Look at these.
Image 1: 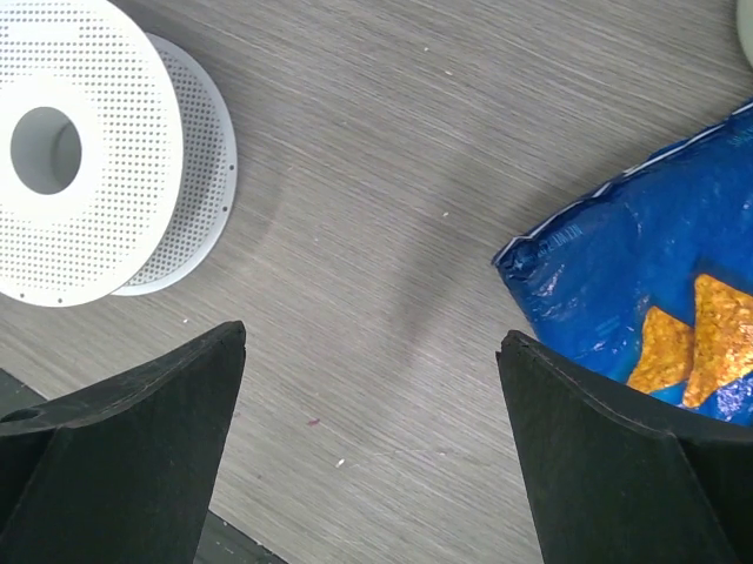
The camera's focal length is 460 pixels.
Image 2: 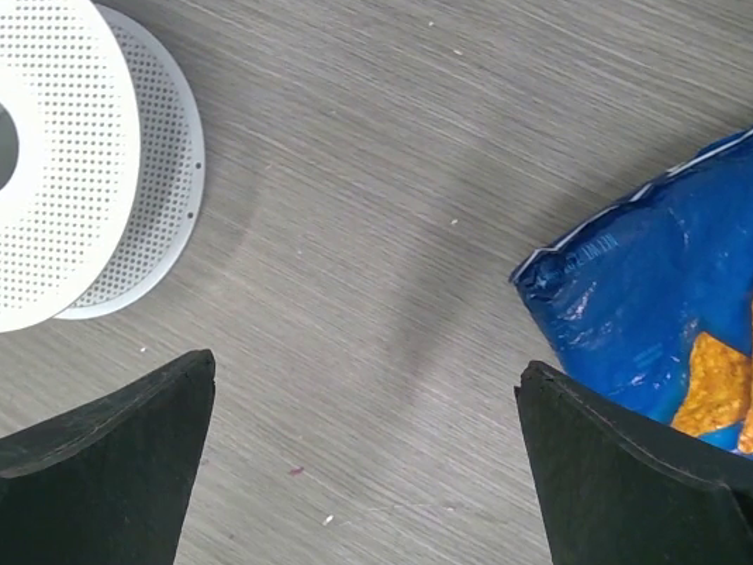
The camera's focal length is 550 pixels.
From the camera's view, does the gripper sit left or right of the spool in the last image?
right
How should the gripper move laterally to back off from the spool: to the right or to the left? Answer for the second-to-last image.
right
